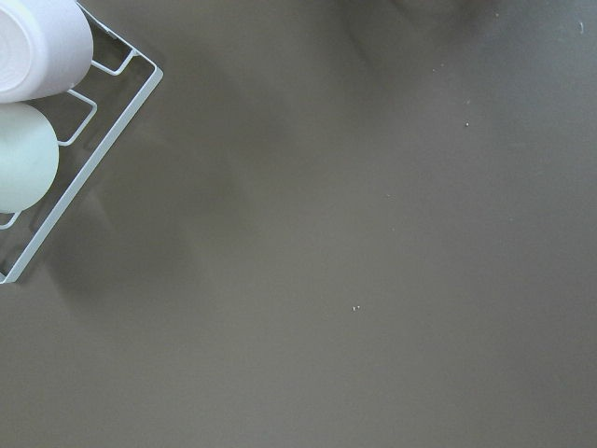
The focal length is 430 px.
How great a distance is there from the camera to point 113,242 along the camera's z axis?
0.37 metres

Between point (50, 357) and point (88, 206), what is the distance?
13.6 cm

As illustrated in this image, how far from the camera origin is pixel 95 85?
14.71 inches

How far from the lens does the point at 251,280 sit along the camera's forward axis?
1.198 ft

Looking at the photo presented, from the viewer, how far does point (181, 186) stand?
14.59 inches

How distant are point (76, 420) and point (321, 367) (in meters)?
0.22

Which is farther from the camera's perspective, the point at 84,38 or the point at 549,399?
the point at 549,399

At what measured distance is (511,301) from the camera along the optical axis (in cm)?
35.0

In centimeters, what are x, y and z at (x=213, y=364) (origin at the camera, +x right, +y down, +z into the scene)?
(-7.2, 11.6, 36.6)

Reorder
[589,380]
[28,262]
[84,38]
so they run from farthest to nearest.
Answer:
1. [28,262]
2. [589,380]
3. [84,38]

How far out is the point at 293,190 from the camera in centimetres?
36.4

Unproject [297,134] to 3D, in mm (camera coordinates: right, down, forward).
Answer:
(-2, -77, 364)

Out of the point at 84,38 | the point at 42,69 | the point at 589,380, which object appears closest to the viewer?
the point at 42,69

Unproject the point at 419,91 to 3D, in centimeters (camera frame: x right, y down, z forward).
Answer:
(9.9, -11.2, 35.8)

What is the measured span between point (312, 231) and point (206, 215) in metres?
0.09

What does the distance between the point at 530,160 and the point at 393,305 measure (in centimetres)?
16.2

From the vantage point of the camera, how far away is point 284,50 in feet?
1.20

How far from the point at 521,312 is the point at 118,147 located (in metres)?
0.36

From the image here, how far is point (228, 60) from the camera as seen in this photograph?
1.211 feet

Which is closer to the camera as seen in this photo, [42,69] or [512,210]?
[42,69]

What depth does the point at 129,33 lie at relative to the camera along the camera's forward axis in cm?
37.4

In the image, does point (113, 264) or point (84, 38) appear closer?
point (84, 38)

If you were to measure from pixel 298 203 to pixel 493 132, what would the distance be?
6.69 inches
